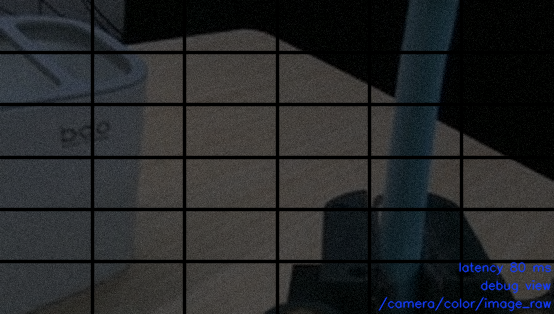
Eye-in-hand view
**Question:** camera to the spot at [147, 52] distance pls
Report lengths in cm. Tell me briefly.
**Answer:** About 55.4 centimeters.

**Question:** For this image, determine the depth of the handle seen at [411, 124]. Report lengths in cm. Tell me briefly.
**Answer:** 8.0 centimeters or so.

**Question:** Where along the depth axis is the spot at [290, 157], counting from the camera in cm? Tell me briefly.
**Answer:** Roughly 43.3 centimeters from the viewpoint.

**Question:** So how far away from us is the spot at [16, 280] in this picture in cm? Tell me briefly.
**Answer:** 24.2 centimeters or so.

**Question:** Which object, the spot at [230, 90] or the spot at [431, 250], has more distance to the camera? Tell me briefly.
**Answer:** The farther one is the spot at [230, 90].

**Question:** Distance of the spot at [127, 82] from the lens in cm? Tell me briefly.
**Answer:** About 23.2 centimeters.

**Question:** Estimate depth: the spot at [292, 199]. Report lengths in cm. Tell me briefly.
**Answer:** Around 38.1 centimeters.

